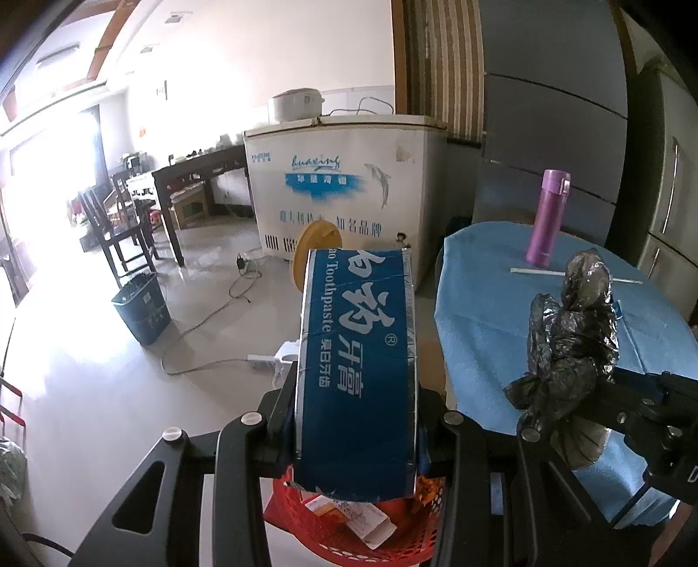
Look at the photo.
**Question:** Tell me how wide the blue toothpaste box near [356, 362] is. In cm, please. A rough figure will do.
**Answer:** about 4 cm

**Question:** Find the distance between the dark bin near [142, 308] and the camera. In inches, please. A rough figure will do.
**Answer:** about 41 in

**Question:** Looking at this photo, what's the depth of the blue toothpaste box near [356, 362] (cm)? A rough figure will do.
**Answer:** about 9 cm

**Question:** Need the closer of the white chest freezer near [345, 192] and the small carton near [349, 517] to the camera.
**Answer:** the small carton

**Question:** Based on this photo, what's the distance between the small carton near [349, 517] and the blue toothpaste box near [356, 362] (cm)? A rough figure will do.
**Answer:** about 29 cm

